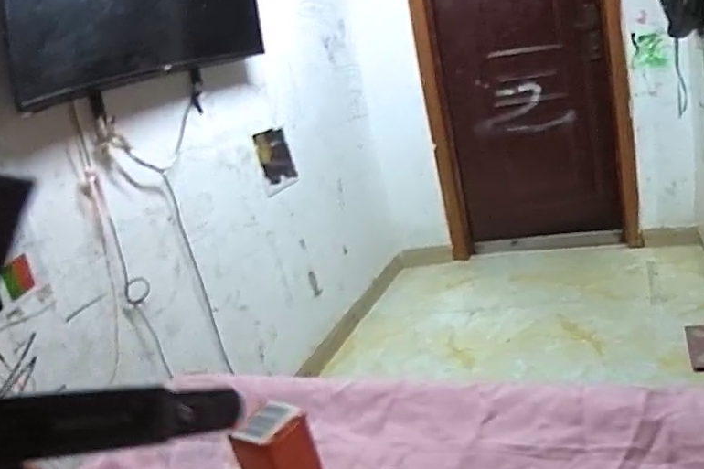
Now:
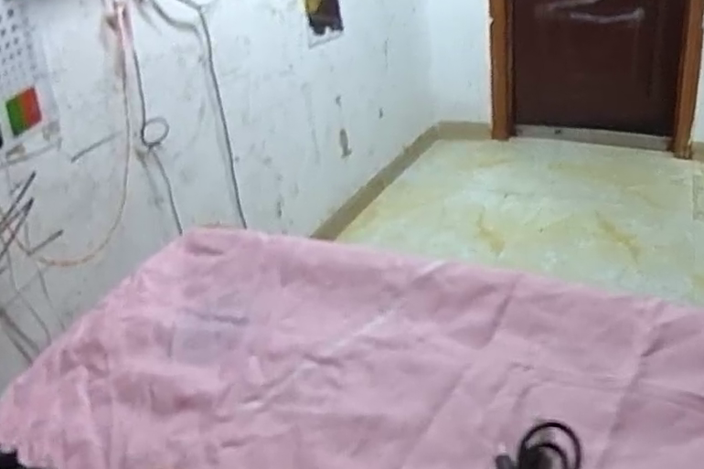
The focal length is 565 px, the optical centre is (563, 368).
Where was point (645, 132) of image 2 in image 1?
[596, 229]
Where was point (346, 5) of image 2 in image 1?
[297, 152]
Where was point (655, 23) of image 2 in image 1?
[587, 121]
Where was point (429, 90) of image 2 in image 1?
[388, 221]
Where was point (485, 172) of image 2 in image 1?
[451, 293]
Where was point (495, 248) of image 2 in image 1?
[467, 364]
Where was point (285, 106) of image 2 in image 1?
[254, 255]
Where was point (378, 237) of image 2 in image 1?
[358, 368]
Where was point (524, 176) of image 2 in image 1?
[487, 292]
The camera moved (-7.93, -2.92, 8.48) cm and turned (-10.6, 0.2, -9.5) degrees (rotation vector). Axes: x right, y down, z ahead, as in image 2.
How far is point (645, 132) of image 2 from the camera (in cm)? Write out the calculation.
Same point in image 1: (596, 229)
Lens distortion: too large to triangulate
Depth ≈ 242.6 cm
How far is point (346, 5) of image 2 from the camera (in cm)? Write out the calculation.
Same point in image 1: (297, 152)
Lens distortion: too large to triangulate
Depth ≈ 152.2 cm
